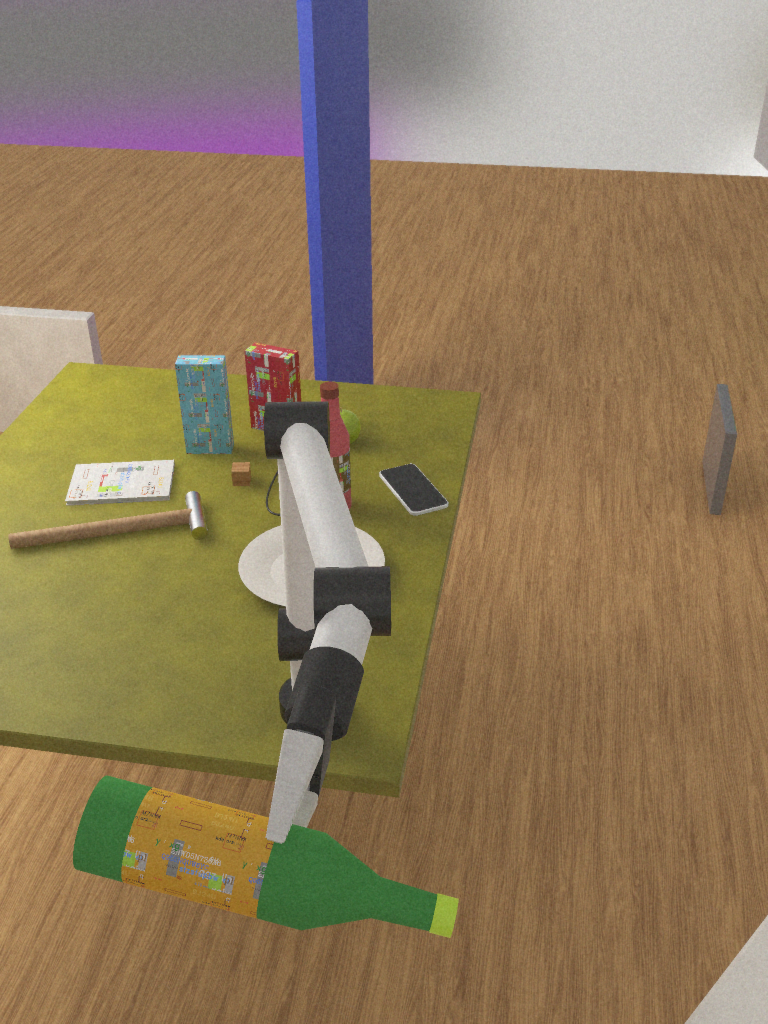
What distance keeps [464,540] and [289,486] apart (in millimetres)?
1745

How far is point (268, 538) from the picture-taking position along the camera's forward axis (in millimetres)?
1734

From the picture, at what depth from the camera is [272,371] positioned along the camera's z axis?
1971 millimetres

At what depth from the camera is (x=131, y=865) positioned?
82.6cm

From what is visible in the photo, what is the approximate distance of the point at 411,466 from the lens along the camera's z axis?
75.98 inches

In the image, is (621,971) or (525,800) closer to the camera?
(621,971)

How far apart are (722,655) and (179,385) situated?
57.45 inches

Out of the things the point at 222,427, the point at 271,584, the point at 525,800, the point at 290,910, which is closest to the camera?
the point at 290,910

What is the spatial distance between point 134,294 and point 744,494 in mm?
2594

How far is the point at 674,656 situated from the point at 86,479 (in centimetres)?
144.7

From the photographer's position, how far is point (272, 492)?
6.158 feet

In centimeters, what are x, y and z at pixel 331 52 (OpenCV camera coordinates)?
(-12.9, -112.9, 261.7)

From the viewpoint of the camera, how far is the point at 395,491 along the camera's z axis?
1.86 meters

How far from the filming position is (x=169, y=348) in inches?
156.61

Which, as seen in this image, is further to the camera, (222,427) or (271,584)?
(222,427)

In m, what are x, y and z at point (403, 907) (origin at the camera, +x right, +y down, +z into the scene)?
(0.015, 0.309, 0.831)

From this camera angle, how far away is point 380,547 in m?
1.71
